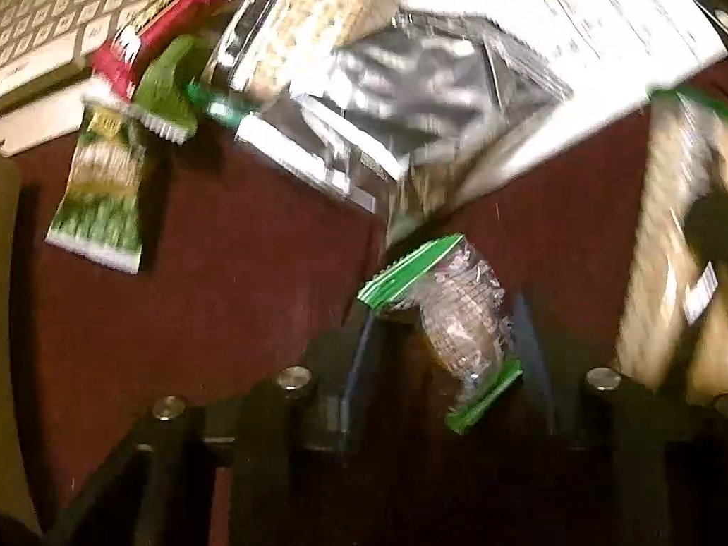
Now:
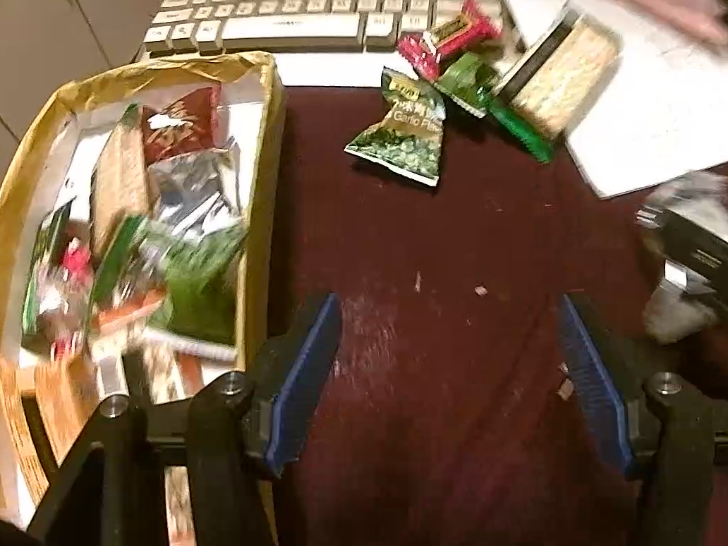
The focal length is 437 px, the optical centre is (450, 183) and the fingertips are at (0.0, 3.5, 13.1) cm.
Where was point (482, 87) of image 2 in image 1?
[193, 81]
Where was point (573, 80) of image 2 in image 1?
[328, 11]
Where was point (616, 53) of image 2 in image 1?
out of view
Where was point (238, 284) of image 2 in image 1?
out of view
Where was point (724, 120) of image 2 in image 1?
[637, 34]
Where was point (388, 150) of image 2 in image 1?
[86, 226]
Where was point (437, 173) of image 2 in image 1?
[138, 245]
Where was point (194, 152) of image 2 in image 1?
out of view
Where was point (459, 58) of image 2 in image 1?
[163, 51]
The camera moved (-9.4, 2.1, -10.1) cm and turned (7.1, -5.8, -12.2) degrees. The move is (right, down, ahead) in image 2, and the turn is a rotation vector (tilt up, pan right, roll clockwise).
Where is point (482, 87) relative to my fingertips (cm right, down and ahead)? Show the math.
Same point in image 1: (193, 81)
Lens distortion: too large to triangulate
Depth by eye ≈ 25.3 cm
Right of the camera = (x - centre x) · depth / focal length = (482 - 450) · 25.3 / 437 = 1.9 cm
Down from the camera = (y - centre y) · depth / focal length = (87 - 183) · 25.3 / 437 = -5.6 cm
From the fingertips = (right, down, depth) - fingertips = (1.9, -5.6, 25.3) - (0.0, 3.5, 13.1) = (1.9, -9.1, 12.2) cm
If I closed now, would that point be between the fingertips? no
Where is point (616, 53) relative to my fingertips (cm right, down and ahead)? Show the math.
Same point in image 1: out of view, so can't triangulate
Depth by eye ≈ 26.4 cm
Right of the camera ≈ 11.0 cm
Down from the camera ≈ -8.6 cm
From the fingertips = (right, down, depth) - fingertips = (11.0, -8.6, 26.4) - (0.0, 3.5, 13.1) = (11.0, -12.1, 13.3) cm
If I closed now, would that point be between the fingertips? no
